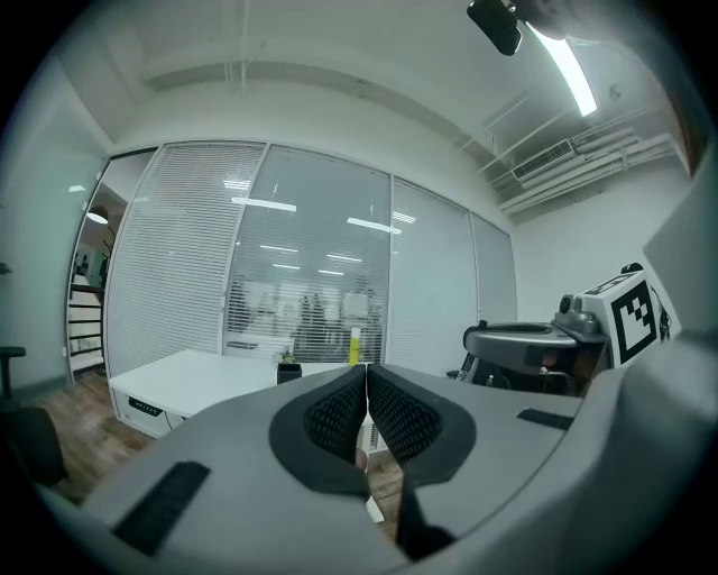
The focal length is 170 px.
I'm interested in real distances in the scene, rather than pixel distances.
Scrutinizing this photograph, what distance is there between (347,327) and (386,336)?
297 millimetres

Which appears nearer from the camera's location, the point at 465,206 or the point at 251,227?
the point at 251,227

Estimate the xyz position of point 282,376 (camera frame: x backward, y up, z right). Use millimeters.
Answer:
(-510, -315, -269)

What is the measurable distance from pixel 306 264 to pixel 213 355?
79.3 cm

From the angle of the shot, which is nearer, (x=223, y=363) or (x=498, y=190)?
(x=223, y=363)

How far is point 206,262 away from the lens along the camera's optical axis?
0.822 meters

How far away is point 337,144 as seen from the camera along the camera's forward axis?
121.3 centimetres

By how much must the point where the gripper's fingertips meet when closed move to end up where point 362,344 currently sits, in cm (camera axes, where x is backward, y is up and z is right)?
(-100.9, -35.0, 0.7)

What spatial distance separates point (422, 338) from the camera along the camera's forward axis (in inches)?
50.48

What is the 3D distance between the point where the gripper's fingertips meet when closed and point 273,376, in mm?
938

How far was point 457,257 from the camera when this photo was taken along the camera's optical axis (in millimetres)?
1529

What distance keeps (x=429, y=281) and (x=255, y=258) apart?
130.4cm

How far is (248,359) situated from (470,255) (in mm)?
2127

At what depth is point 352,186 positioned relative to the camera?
1.226m

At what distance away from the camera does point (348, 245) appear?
115.9 cm

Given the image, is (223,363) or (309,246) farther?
(309,246)

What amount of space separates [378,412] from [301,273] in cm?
103.5

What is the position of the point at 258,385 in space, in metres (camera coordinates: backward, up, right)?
(-0.751, -0.541, -0.548)

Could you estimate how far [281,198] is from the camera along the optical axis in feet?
3.372

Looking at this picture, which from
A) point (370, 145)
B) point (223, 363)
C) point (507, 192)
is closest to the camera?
point (223, 363)

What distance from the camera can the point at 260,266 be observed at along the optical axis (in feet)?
3.117

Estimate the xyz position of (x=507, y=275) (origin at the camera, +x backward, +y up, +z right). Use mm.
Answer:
(-1891, 130, 2011)

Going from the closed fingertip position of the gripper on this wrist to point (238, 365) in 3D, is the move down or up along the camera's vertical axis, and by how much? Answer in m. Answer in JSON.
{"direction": "down", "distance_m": 0.389}

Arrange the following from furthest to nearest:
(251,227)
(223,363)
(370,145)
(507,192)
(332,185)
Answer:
(507,192) > (370,145) > (332,185) > (251,227) > (223,363)

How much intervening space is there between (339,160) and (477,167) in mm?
2273

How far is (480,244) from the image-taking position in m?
1.716

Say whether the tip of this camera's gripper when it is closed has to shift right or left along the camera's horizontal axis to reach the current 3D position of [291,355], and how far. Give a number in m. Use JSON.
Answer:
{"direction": "left", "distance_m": 0.402}
